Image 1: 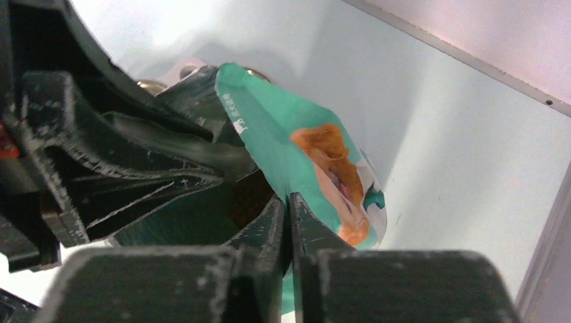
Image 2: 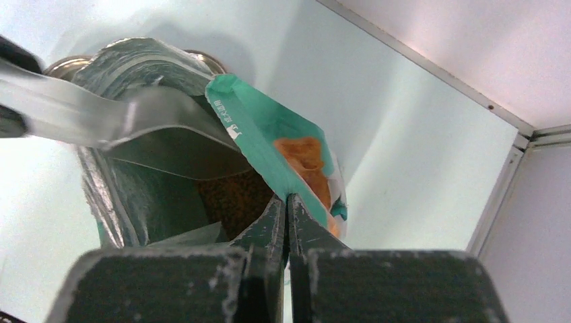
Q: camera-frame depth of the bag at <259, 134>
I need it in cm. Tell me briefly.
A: About 15.4cm from the camera.
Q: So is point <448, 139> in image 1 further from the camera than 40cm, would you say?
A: yep
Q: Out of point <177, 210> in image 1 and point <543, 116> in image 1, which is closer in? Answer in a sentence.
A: Point <177, 210> in image 1 sits closer.
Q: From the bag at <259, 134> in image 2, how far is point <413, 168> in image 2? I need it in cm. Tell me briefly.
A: About 46.4cm, straight-line.
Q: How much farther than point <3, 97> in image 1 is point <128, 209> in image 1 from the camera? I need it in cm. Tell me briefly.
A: Around 8.3cm deeper.
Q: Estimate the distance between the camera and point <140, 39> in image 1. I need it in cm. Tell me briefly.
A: Roughly 50.6cm from the viewpoint.
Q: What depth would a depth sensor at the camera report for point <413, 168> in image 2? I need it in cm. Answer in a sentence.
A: Its depth is about 54.4cm.
